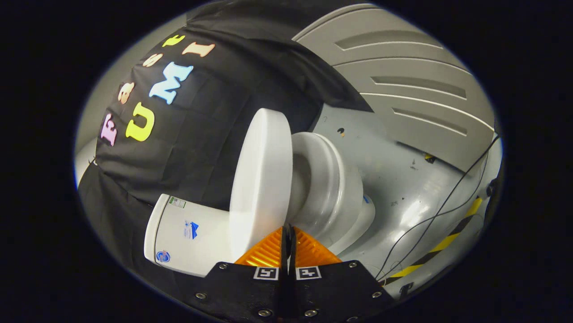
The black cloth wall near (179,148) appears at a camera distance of 0.799 m.
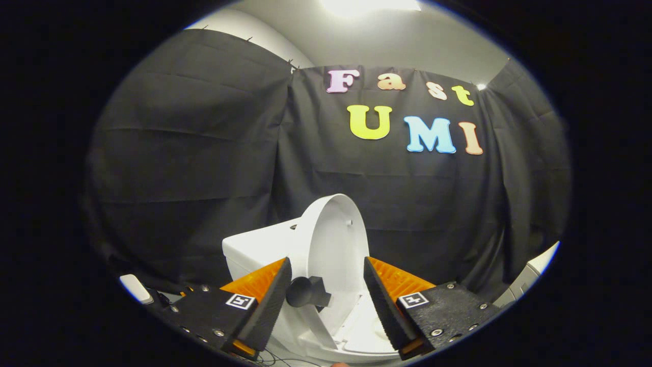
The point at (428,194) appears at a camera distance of 0.905 m.
